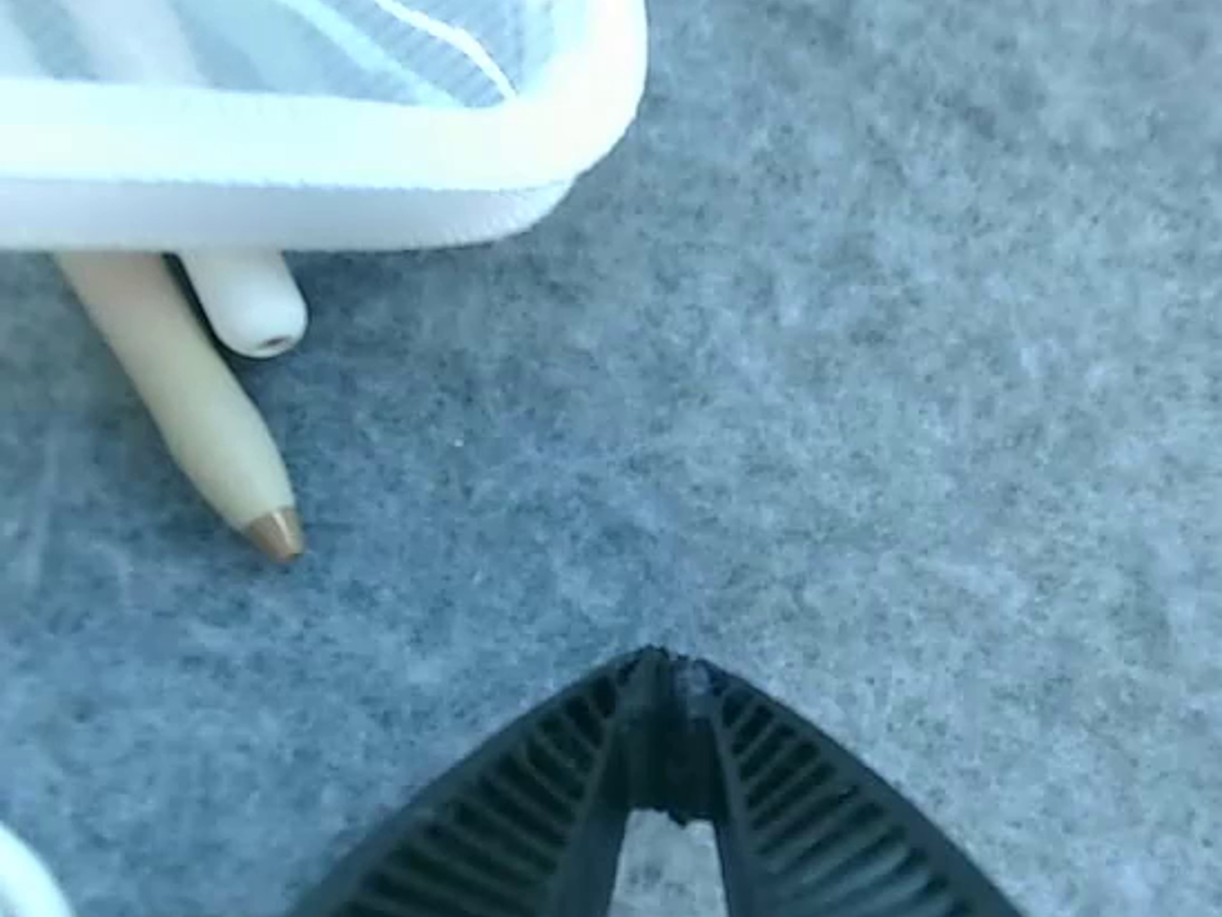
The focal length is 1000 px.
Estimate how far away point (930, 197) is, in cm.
14.6
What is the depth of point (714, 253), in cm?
14.1
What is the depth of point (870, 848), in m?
0.091
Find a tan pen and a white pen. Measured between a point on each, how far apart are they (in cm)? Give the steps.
Tan pen: at (190, 404), depth ≈ 12.4 cm
White pen: at (241, 302), depth ≈ 12.5 cm
Gap in the image plane ≈ 1.4 cm
Depth gap = 12.5 - 12.4 = 0.1 cm
Distance = √(gap in the image plane² + depth gap²) = √(1.4² + 0.1²) = 1.4 cm
